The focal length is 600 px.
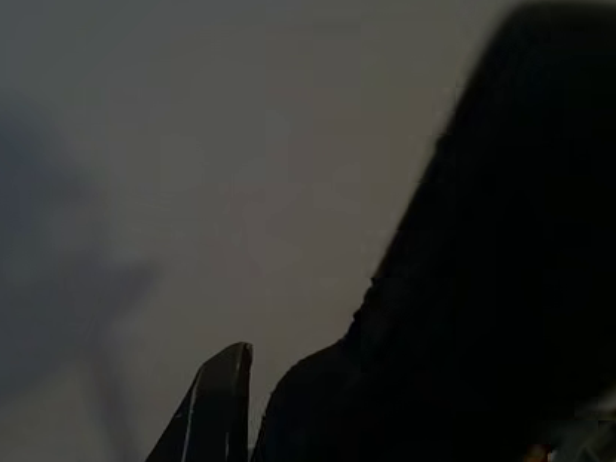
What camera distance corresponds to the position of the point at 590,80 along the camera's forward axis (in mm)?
46

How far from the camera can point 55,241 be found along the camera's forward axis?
21.5 cm

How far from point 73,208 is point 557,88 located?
18.6 centimetres

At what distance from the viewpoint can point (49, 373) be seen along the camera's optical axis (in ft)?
0.954

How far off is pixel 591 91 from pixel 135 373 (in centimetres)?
29.2

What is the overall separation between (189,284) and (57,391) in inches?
4.67

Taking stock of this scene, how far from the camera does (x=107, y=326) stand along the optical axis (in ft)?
0.868

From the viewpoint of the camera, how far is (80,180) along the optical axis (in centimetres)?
19.4

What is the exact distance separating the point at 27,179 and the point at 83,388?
15.7 cm

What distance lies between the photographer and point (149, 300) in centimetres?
25.4

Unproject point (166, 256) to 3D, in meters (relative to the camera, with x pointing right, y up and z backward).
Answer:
(-0.055, -0.010, -0.232)

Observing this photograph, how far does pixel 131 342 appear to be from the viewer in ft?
0.912

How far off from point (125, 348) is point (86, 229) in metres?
0.090

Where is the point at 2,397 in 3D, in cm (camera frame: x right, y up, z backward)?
(-16.1, -8.7, -30.4)

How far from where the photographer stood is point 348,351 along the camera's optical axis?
0.066 m

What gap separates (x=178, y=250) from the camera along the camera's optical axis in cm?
23.0

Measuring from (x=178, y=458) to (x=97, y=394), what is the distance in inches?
10.49

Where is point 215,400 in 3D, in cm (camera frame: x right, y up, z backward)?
(-1.3, -2.4, -8.5)
